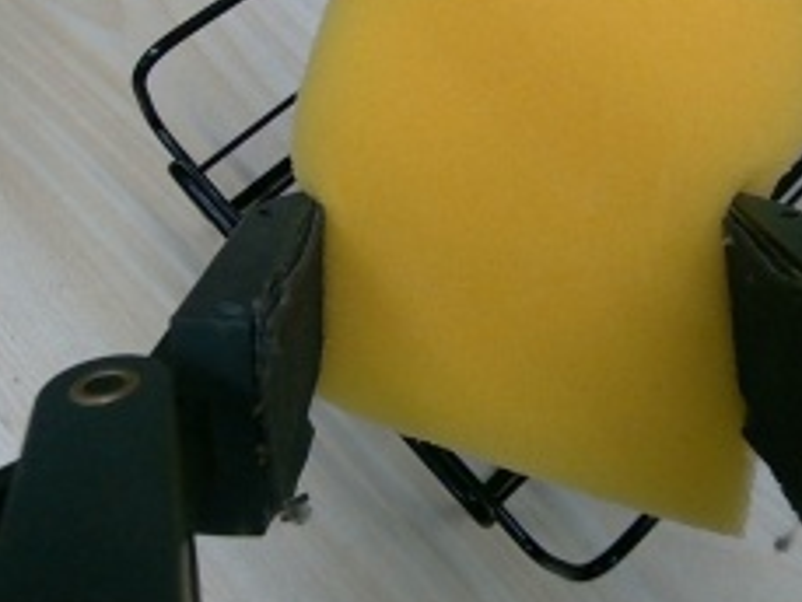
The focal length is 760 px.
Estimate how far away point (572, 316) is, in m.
0.096
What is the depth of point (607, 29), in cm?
9.6
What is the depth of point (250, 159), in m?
0.226
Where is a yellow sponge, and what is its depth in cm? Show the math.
Location: (572, 71)
Endpoints: (316, 46), (792, 151)
Size in pixels = sqrt((792 - 316)**2 + (151 - 46)**2) = 487 px
Real size ~ 6.4 cm
Distance from the camera = focal length * real size / size in pixels = 760 * 6.4 / 487 = 10.0 cm
